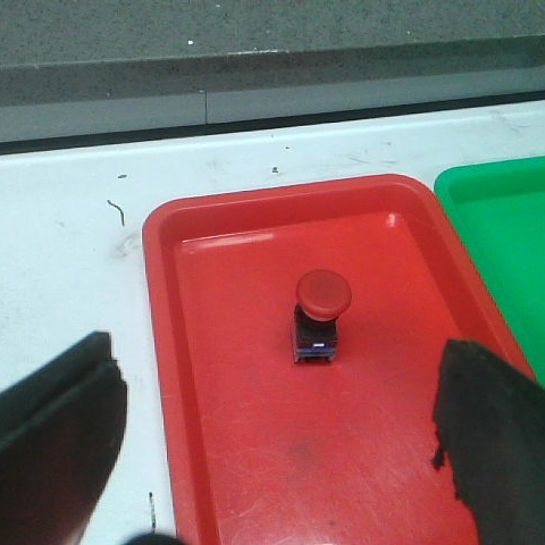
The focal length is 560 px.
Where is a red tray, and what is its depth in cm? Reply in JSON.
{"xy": [288, 453], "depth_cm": 37.9}
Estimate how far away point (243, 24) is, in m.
0.536
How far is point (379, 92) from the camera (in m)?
0.596
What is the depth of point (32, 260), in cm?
46.3
